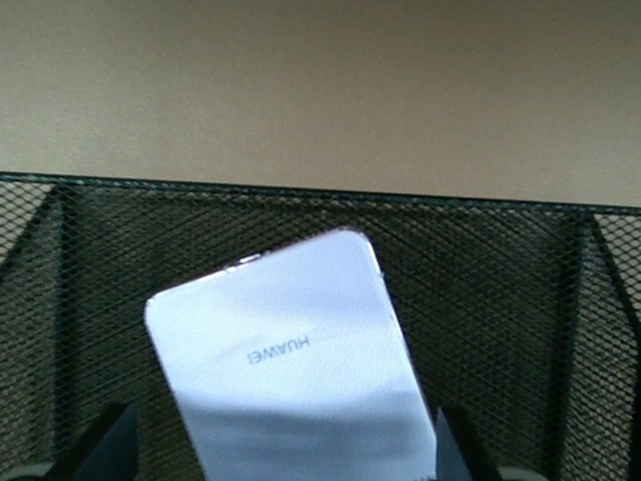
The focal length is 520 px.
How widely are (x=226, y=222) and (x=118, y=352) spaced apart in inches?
3.14

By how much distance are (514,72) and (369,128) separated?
0.072 m

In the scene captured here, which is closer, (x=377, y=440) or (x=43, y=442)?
(x=377, y=440)

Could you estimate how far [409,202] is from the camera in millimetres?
233

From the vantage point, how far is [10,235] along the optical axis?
198 mm

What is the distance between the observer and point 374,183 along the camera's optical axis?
0.239 meters

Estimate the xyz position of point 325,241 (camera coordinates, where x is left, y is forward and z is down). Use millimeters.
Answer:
(-1, 159, 0)

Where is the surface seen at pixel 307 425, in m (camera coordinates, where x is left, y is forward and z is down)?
(0.004, 0.162, 0.058)

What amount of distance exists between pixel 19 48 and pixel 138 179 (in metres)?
0.082

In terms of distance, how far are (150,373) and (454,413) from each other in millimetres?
156

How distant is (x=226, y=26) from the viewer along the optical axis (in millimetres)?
233

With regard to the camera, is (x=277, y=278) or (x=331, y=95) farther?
(x=331, y=95)

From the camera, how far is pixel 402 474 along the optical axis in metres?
0.163

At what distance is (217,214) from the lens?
237 mm

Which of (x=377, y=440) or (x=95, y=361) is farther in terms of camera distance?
(x=95, y=361)

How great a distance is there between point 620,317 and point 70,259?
0.238m

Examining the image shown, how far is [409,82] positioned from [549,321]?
0.130m

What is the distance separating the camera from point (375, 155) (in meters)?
0.238

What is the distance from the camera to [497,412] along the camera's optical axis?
0.247 metres

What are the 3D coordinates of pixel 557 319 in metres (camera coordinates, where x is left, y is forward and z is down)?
(-0.112, 0.244, 0.038)

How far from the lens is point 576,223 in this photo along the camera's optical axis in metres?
0.239
